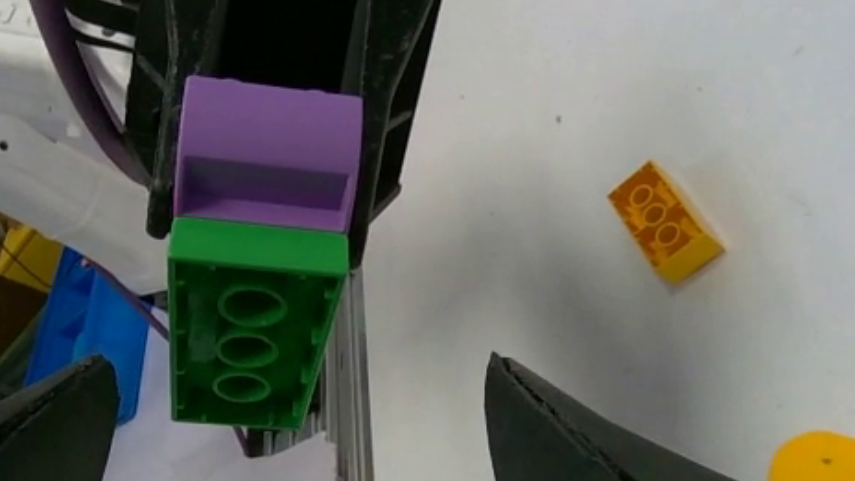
Input: What distance along the pointing axis separates the jaws from the purple brick at pixel (268, 155), in inches? Tell me briefly.
Output: 0.6 inches along the approach axis.
Input: Find the left/right offset of the small green brick at pixel (255, 290) relative to the tips of the gripper. [inches] Tell me briefly.
Output: 0.3 inches to the left, approximately.
Input: What lateral offset separates the purple brick at pixel (268, 155) from the gripper's fingertips, in inches? Tell me briefly.
Output: Maybe 0.2 inches to the left.
Input: Along the viewing direction, how far away is the small green brick at pixel (255, 290), in inches? Tell me briefly.
Output: Looks like 5.4 inches.
